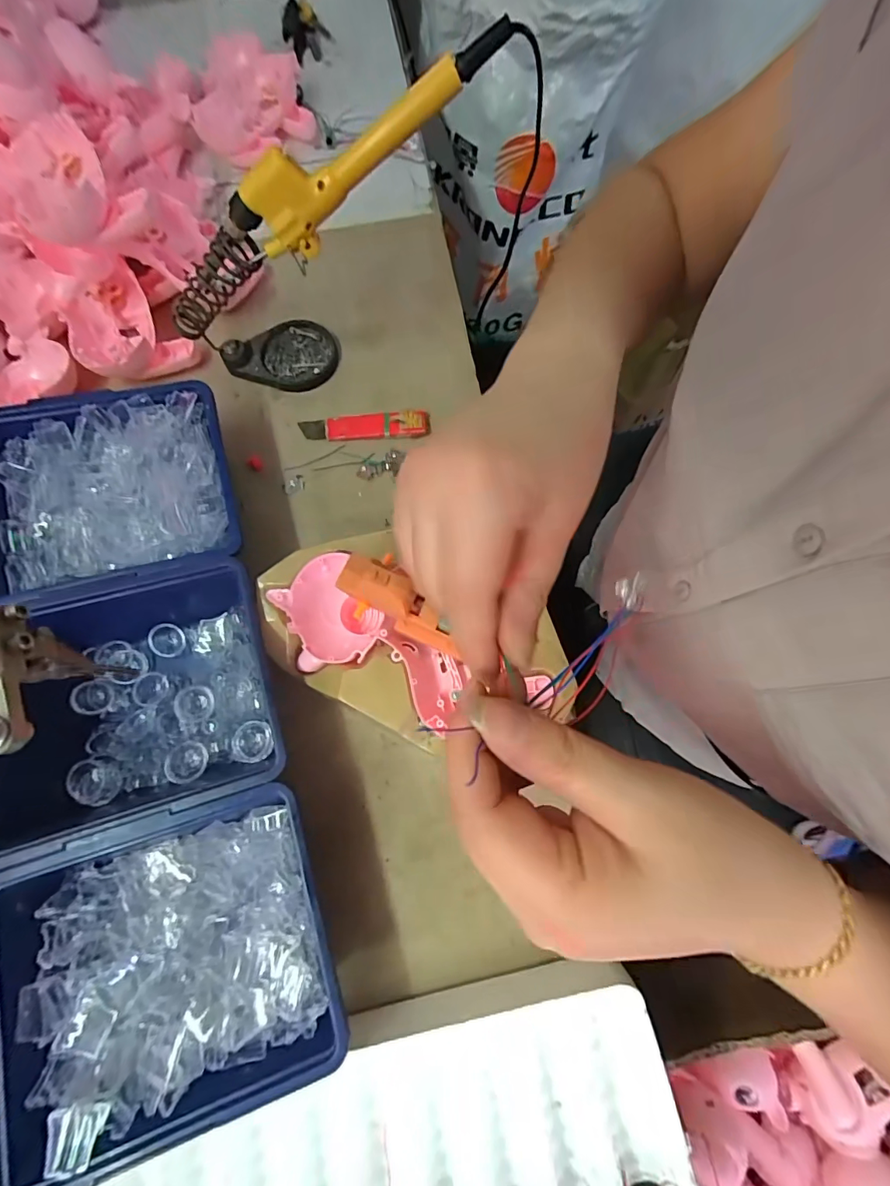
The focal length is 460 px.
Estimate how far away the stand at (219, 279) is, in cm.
35.1
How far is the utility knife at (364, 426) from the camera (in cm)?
38.2
